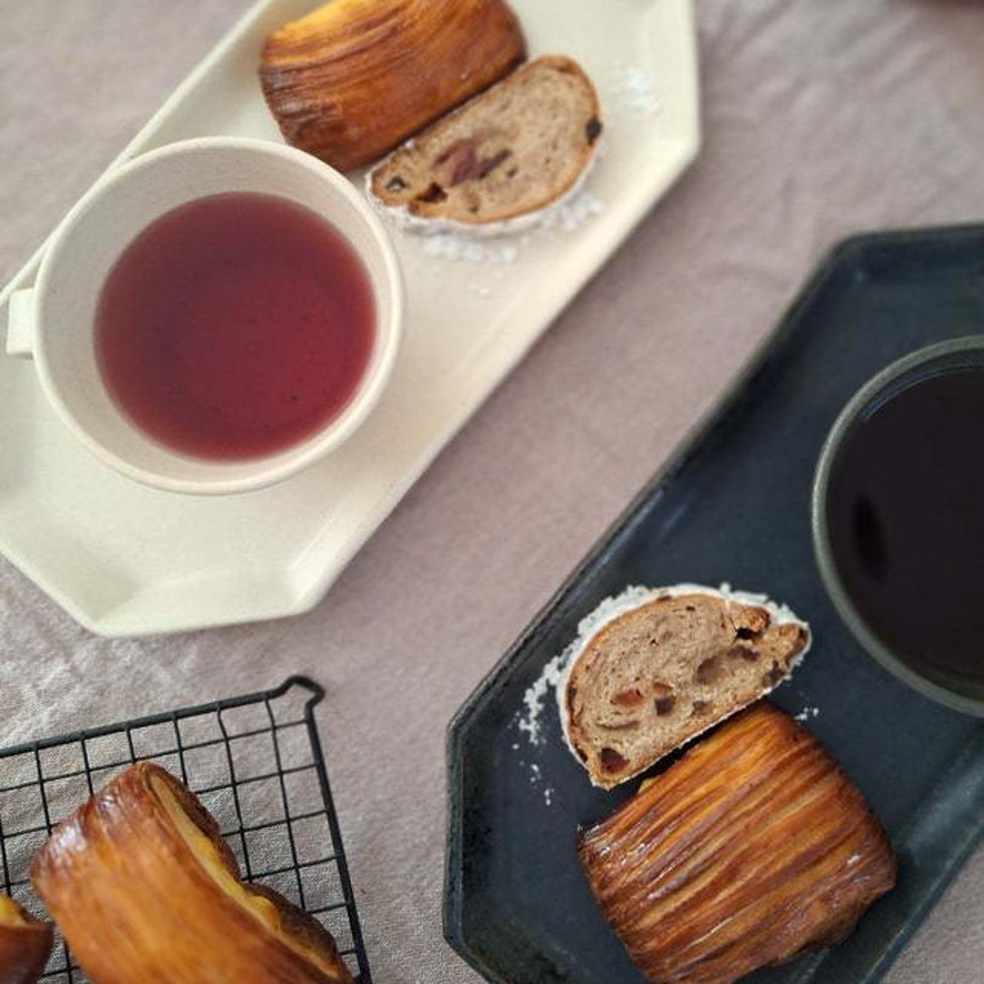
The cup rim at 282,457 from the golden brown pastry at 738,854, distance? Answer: ~15.7 centimeters
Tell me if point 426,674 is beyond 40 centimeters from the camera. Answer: Yep
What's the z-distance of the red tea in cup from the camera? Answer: ~44.8 centimeters
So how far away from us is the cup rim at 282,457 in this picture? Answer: ~43.6 centimeters
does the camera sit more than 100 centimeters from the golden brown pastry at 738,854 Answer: Nope
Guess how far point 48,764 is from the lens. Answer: ~47.9 centimeters
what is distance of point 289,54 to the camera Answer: ~45.4 centimeters
